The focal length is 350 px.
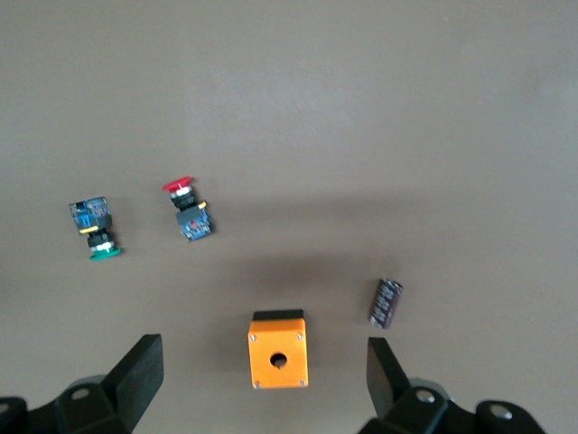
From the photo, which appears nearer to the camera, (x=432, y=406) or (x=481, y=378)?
(x=432, y=406)

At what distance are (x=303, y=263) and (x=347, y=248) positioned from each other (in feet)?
0.21

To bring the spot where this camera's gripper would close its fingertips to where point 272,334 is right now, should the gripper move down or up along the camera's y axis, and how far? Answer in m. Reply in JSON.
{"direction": "down", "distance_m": 0.087}

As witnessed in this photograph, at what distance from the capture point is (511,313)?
1.635 ft

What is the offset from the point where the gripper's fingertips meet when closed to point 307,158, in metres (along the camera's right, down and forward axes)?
(0.032, -0.137, 0.290)

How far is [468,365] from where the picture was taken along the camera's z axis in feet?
1.69

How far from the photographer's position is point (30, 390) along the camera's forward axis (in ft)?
1.71

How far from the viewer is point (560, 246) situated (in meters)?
0.48

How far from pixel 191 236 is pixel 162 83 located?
0.639ft

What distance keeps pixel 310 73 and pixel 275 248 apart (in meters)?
0.23

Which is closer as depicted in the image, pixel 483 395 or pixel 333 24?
pixel 333 24

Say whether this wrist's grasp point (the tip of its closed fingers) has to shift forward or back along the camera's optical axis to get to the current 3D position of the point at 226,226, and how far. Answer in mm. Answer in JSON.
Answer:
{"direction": "forward", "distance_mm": 309}

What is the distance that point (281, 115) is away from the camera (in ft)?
1.45

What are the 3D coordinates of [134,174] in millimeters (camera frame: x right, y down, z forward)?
(-207, -57, 458)

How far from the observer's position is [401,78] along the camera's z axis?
433mm

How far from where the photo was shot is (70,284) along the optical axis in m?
0.49

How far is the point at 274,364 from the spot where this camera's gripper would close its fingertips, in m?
0.32

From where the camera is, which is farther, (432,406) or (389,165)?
(389,165)

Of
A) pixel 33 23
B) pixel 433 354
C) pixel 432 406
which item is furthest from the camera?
pixel 433 354

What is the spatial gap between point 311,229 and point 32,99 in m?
0.39

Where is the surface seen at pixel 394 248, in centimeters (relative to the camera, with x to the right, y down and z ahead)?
(14.1, 4.1, 47.9)

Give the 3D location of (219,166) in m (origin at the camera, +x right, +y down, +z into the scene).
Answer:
(-0.094, -0.067, 0.456)

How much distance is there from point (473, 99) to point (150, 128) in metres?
0.41

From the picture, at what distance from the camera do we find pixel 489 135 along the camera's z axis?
44.8 centimetres

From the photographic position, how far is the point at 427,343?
50.8 cm

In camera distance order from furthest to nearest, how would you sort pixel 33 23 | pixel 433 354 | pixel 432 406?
pixel 433 354, pixel 33 23, pixel 432 406
